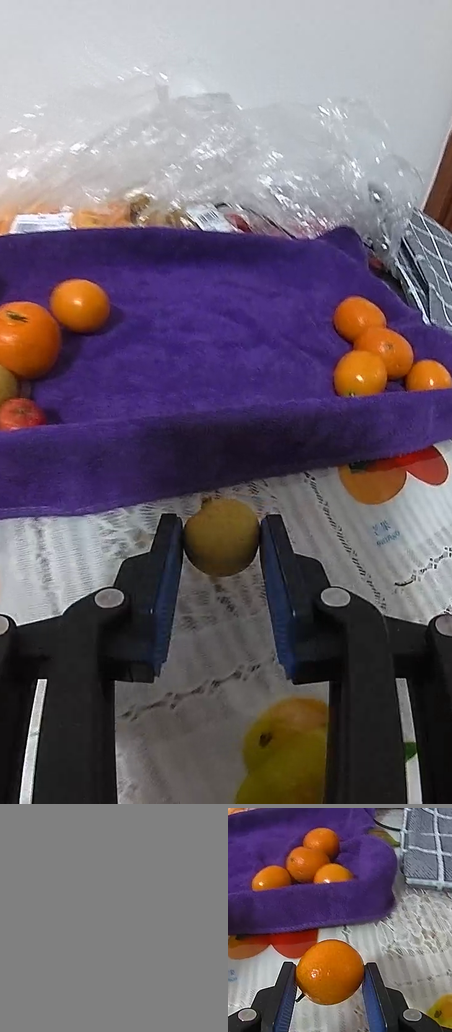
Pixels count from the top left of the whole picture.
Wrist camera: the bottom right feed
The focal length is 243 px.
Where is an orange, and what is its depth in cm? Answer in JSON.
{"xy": [330, 971], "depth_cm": 11.0}
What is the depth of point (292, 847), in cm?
28.9
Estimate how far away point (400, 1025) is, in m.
0.075
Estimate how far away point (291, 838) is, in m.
0.315
